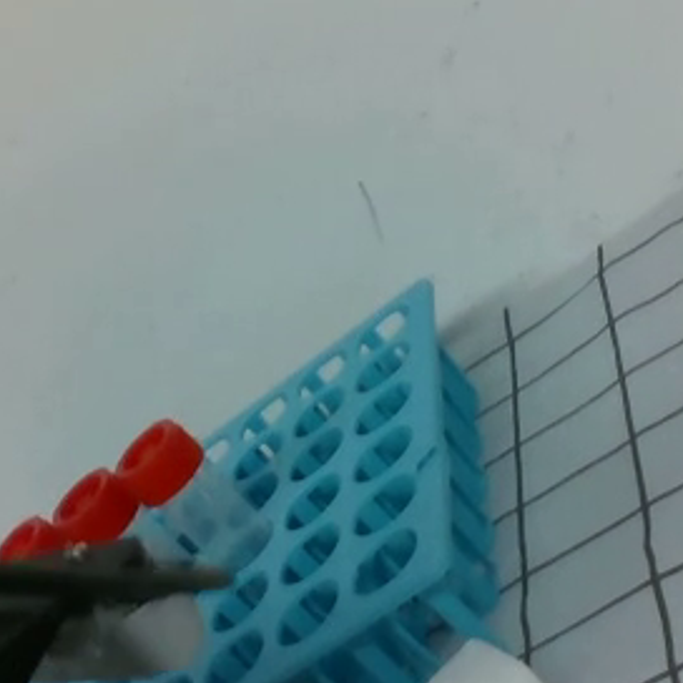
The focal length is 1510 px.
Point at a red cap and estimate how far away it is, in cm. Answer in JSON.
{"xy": [159, 460], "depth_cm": 48.4}
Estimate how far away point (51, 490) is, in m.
0.671
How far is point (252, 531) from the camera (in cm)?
50.7
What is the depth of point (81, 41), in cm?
55.7
